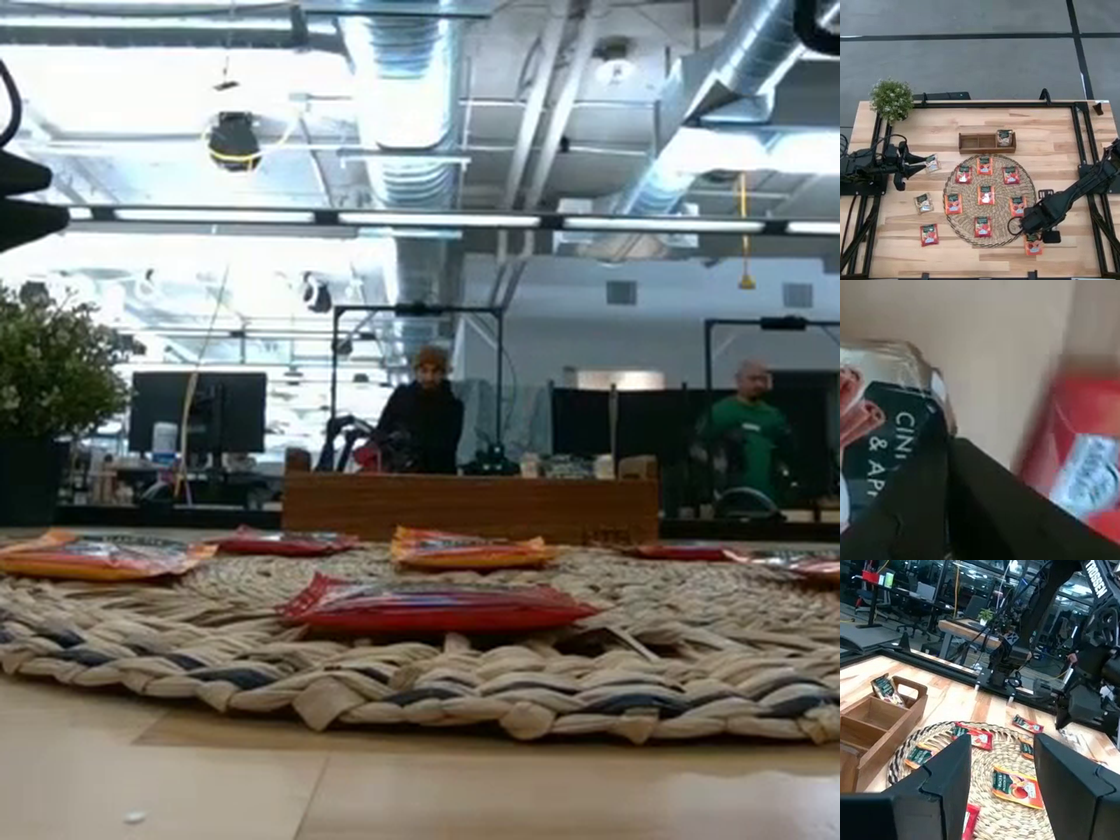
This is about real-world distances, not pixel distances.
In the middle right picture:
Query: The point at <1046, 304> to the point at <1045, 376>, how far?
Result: They're about 0.020m apart.
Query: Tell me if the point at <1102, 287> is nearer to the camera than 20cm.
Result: Yes.
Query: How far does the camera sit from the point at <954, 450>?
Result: 0.100m, roughly.
